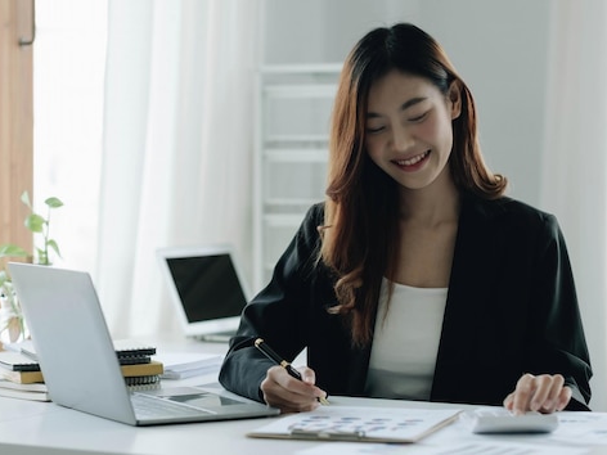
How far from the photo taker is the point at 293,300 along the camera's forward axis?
225cm

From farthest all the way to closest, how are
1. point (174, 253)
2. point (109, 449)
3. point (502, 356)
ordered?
point (174, 253)
point (502, 356)
point (109, 449)

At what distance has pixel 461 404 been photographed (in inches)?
80.0

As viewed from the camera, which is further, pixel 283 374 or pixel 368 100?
pixel 368 100

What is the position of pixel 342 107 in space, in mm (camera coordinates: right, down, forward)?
(76, -234, 2169)

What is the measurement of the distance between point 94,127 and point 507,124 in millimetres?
1497

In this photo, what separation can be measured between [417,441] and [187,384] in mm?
729

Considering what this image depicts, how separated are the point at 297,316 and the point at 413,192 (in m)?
0.35

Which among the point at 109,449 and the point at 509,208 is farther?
the point at 509,208

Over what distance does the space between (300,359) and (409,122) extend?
918 millimetres

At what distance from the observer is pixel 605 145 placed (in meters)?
3.32

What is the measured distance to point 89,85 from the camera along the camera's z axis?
4.08m

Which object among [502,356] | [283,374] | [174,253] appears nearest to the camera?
[283,374]

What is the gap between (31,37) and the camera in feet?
13.1

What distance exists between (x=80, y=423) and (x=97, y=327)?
0.60 feet

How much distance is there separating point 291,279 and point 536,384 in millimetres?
686

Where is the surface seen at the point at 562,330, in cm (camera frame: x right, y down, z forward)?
(49, 20, 210)

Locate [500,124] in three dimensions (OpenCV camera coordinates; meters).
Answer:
(0.65, -0.34, 3.65)

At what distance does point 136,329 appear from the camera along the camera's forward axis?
3.86 metres

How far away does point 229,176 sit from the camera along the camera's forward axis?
12.9ft

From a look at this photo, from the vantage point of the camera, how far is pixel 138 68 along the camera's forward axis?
12.9 ft

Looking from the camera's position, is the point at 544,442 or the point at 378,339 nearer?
the point at 544,442

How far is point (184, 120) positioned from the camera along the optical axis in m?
3.92
